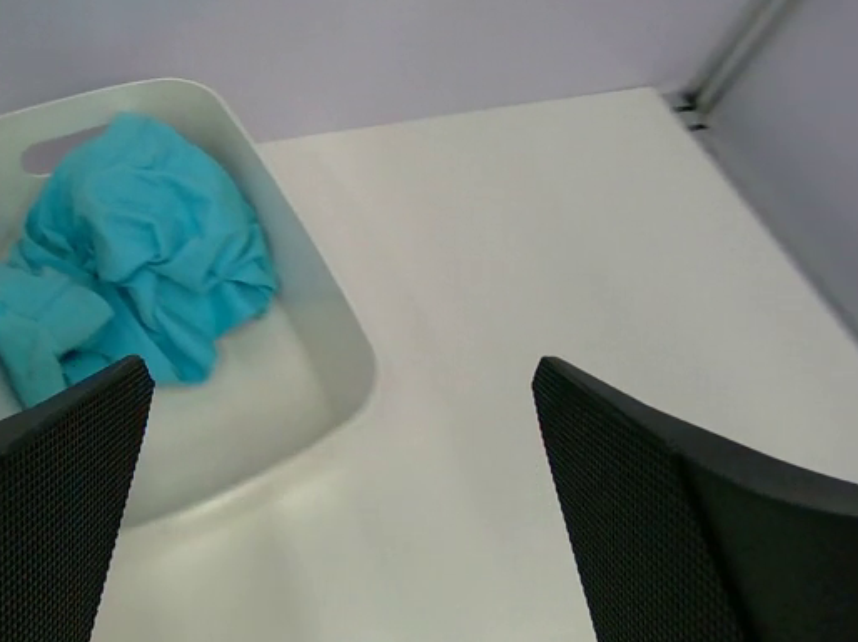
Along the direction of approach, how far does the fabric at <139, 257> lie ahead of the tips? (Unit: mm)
204 mm
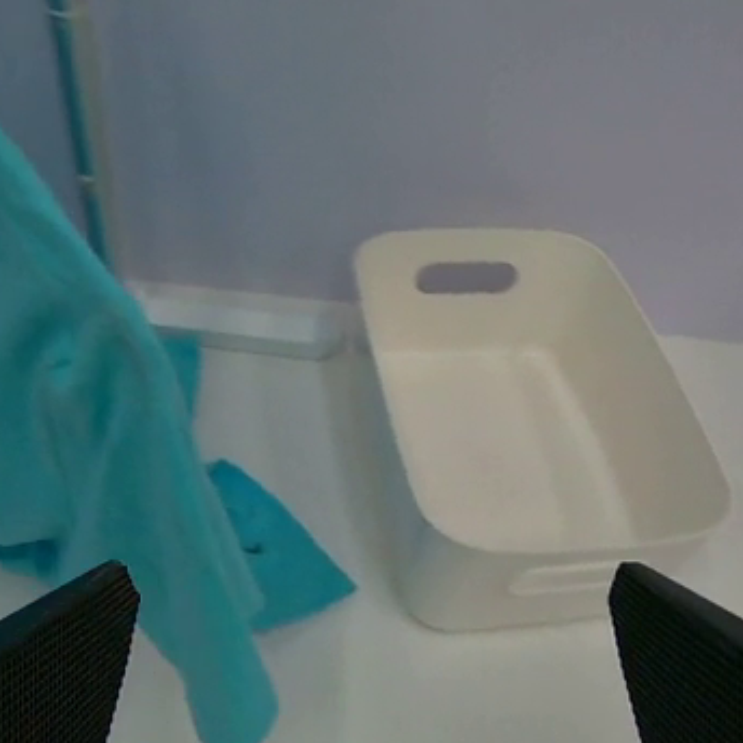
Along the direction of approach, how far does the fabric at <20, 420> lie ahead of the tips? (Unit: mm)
144 mm
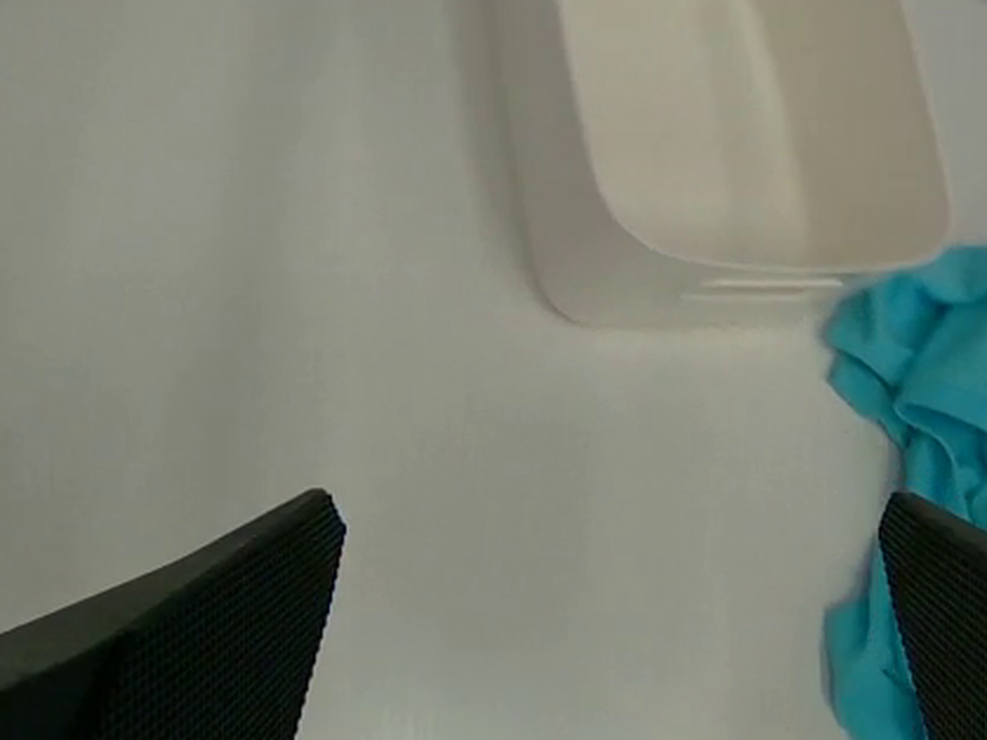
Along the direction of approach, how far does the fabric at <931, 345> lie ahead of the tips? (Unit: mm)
289 mm
